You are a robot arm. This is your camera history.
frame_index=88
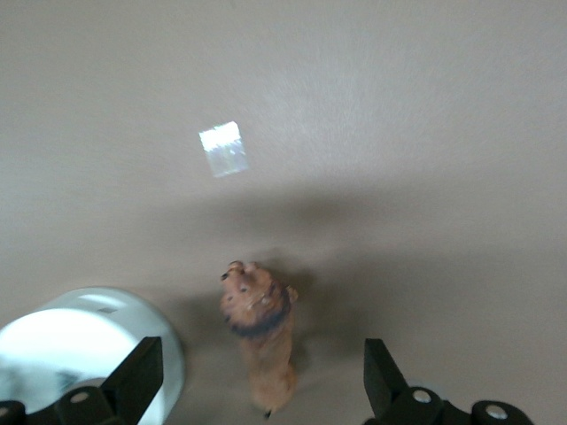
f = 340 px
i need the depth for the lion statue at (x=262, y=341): 16.7cm.
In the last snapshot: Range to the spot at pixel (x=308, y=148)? 21.2cm.
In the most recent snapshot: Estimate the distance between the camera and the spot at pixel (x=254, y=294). 15.6cm.
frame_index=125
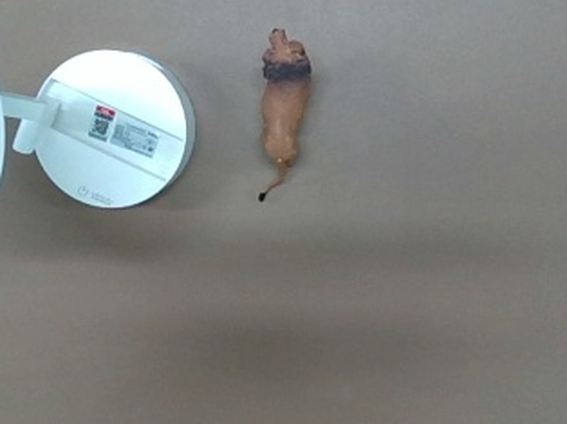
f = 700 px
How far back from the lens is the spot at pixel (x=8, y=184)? 55.8cm.
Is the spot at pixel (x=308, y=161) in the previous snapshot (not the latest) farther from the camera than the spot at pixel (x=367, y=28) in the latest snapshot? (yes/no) No.
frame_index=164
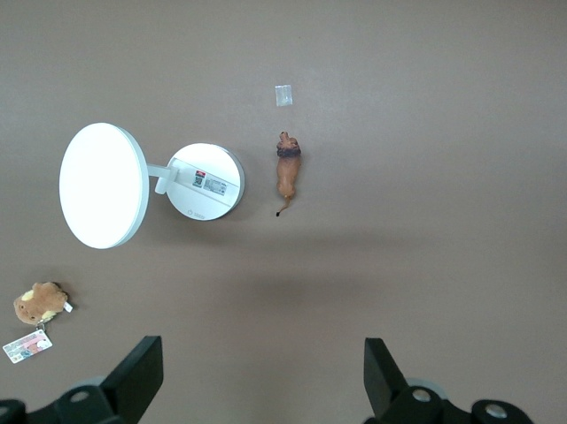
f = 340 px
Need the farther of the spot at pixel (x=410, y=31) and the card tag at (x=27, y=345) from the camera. The card tag at (x=27, y=345).
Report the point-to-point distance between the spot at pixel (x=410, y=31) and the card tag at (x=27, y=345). 83.1cm.
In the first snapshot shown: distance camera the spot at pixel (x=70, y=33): 20.8cm.
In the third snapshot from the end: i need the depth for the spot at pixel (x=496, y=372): 22.8cm.
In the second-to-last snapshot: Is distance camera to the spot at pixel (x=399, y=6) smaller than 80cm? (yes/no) Yes.
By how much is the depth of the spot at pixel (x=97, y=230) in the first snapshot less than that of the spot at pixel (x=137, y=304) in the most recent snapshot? 36.6cm.
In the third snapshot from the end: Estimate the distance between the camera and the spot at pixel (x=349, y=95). 20.6cm.
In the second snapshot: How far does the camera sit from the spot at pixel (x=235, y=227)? 55.5cm.
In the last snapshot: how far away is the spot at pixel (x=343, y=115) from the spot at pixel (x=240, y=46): 18.8cm.
